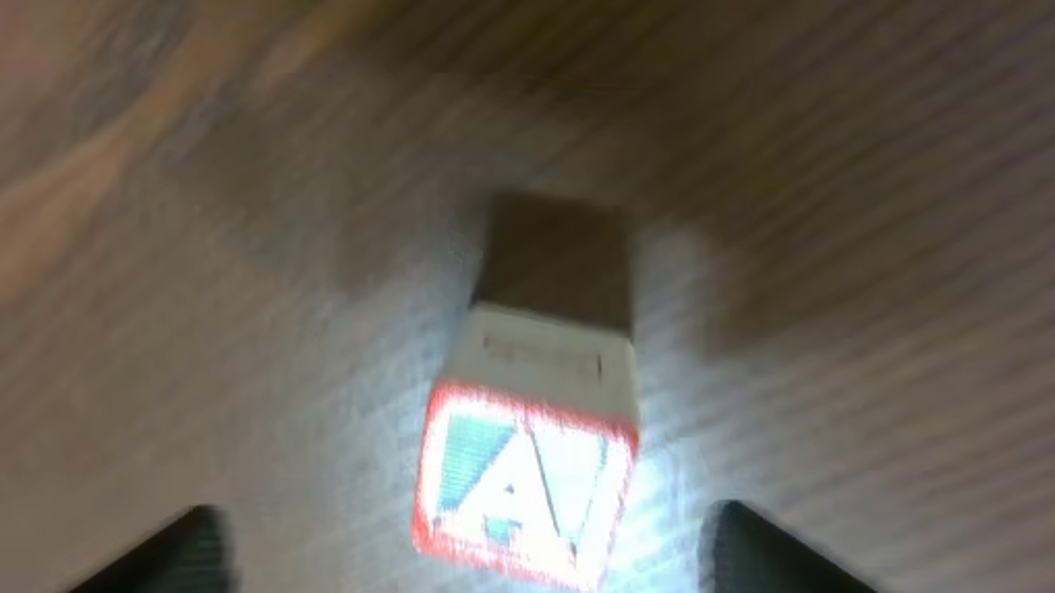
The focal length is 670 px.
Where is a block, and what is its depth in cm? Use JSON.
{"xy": [531, 426], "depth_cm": 9.2}
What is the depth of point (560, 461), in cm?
9.2
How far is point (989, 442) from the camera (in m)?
0.109
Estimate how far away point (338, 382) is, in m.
0.129
